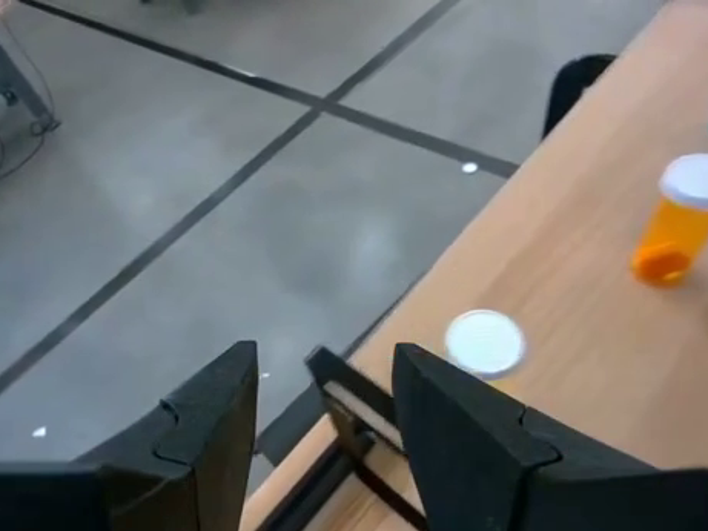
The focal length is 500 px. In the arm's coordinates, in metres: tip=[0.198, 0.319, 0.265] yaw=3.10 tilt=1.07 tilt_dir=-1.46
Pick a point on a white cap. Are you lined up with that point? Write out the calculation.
White cap: at (487, 341)
Spot straight below the gripper: (400, 524)
Gap right in the picture ≈ 0.046 m
Gap up in the picture ≈ 0.049 m
Picture right, in the arm's axes = (cos(yaw), sin(yaw)) = (cos(3.10), sin(3.10)) = (-0.999, 0.042)
Picture up, in the arm's axes = (-sin(yaw), cos(yaw)) = (-0.042, -0.999)
Move = gap right × picture right + gap up × picture up = 0.046 × (-0.999, 0.042) + 0.049 × (-0.042, -0.999) = (-0.048, -0.047) m
Goal = tip + move = (0.198, 0.319) + (-0.048, -0.047) = (0.150, 0.272) m
Length of the move = √((-0.048)² + (-0.047)²) = 0.067 m
Lined up (within 0.02 m)? 0.067 ≥ 0.02, so no
